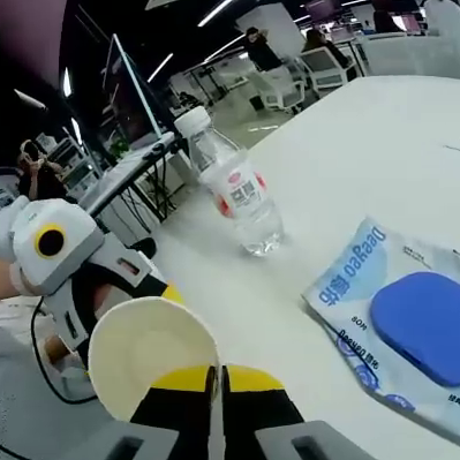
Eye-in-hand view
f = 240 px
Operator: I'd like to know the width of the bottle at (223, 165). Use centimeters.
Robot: 4.8
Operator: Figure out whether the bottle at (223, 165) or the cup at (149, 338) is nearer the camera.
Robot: cup
